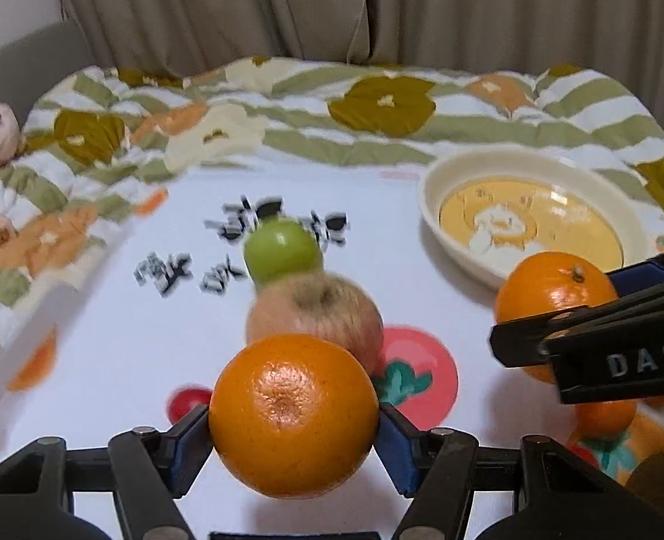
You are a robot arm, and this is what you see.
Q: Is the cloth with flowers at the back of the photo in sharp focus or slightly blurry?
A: Slightly blurry
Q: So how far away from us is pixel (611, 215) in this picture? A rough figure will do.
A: Approx. 33 cm.
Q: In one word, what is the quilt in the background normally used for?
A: Warmth
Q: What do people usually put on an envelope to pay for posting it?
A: A postage stamp
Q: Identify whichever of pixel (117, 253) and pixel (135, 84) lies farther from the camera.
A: Pixel (135, 84).
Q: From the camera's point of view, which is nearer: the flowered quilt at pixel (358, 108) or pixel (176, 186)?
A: Pixel (176, 186).
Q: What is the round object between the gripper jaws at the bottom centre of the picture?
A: An orange
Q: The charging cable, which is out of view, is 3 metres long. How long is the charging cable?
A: 3 metres
